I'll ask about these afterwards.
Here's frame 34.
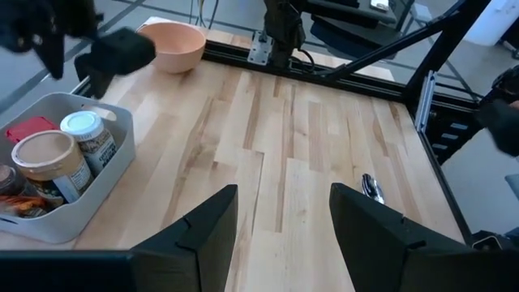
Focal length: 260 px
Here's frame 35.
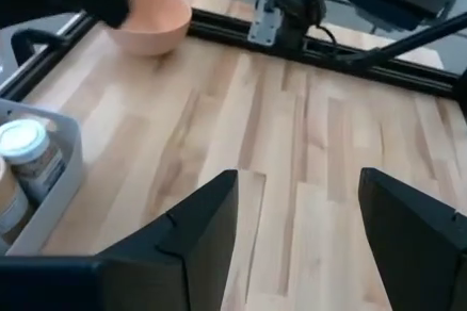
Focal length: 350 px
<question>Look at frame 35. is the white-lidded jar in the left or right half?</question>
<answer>left</answer>
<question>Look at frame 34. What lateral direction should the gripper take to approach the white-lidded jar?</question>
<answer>left</answer>
